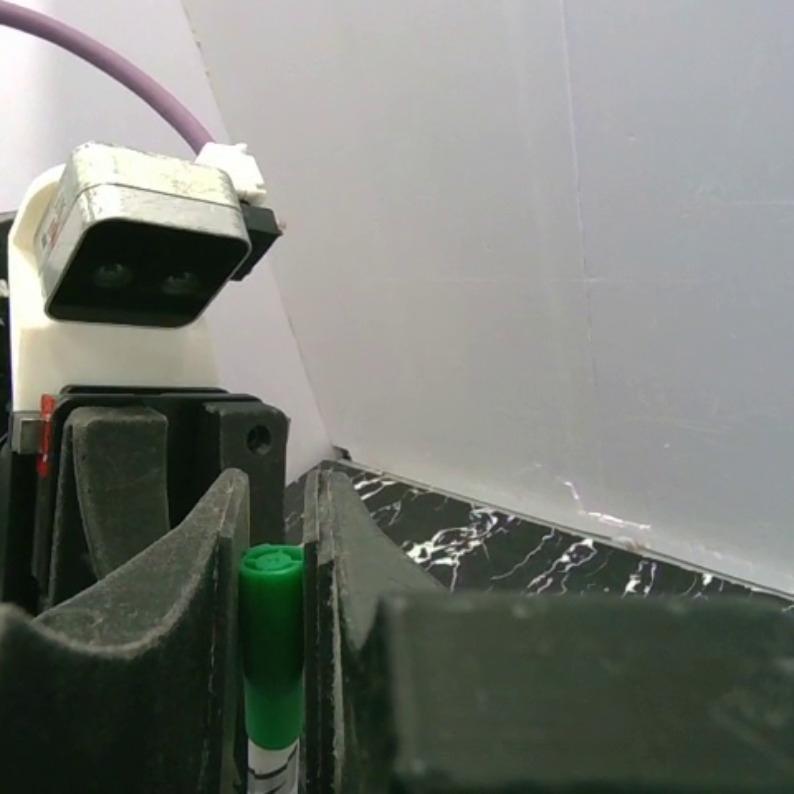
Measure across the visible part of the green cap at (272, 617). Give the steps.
Physical size ≈ 3.5 cm
Opposite edges: (272, 545), (272, 748)
Size in the image = 748 − 545 = 203 px
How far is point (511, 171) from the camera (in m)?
0.573
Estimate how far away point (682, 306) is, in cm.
52.0
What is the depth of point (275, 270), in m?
0.870
